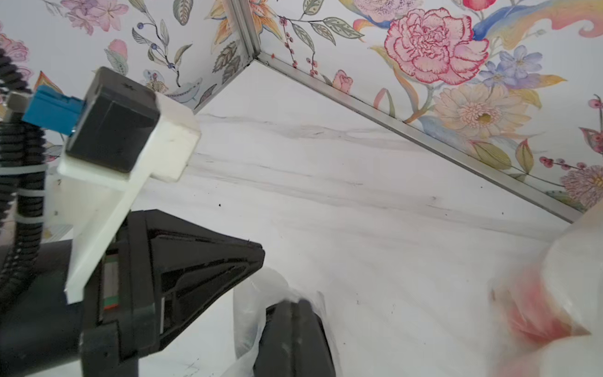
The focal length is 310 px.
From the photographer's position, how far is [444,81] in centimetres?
50.6

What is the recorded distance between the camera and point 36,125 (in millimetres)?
128

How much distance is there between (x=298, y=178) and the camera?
0.579 metres

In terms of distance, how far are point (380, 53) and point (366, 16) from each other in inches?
2.68

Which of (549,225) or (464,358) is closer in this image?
(464,358)

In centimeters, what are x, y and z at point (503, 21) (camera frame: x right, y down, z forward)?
(26.3, -20.3, 38.8)

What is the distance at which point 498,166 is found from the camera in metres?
0.559

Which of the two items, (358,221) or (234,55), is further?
(234,55)

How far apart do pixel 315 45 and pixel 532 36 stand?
38.5 cm

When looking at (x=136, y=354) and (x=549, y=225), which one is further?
(x=549, y=225)

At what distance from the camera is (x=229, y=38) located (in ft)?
2.396

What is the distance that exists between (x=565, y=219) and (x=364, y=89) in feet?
1.277

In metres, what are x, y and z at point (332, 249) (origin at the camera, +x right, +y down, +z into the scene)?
(0.048, 0.087, 0.514)

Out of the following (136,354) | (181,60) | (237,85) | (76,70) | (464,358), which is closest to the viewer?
(136,354)

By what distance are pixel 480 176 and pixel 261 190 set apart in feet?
1.251

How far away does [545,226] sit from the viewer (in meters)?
0.489

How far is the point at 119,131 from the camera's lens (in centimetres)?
11.9

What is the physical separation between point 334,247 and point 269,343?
1.447 feet

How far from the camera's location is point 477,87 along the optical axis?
477 mm

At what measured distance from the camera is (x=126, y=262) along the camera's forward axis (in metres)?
0.160

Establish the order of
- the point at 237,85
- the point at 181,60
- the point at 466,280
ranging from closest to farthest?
the point at 466,280 < the point at 181,60 < the point at 237,85

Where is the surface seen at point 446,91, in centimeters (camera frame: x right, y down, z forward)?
(24.5, -15.5, 51.6)

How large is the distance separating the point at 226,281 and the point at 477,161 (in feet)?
1.740
